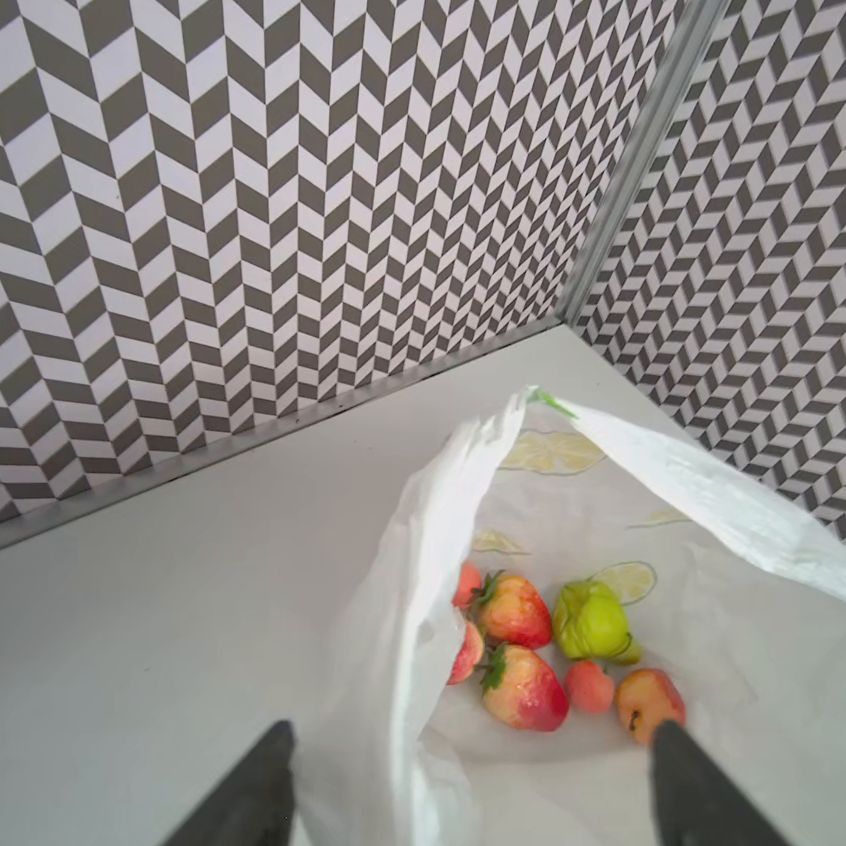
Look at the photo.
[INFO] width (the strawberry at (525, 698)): 6.7 cm.
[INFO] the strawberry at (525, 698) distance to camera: 37.9 cm.
